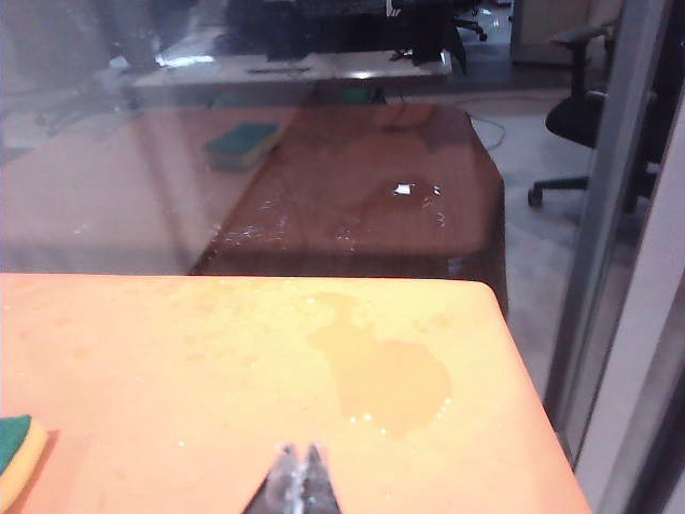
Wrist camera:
Question: Looking at this photo, is the spot at [444, 373] or the spot at [533, 246] farther from where the picture was taken?
Answer: The spot at [533, 246].

Question: Length of the straight line joining the spot at [299, 140] and the spot at [533, 246] in inches?
Answer: 48.4 inches.

Question: How far is the spot at [237, 311] away from the spot at [304, 88] in inches?
Answer: 24.7 inches.

Question: At what distance from the camera does the spot at [237, 311] appear in inches?
Answer: 17.0 inches.

Question: In this image, which is closer: the spot at [369, 460] or the spot at [543, 273]?
Answer: The spot at [369, 460].

Question: What is the distance between the camera and the spot at [299, 140] in inches?
Answer: 30.2 inches.

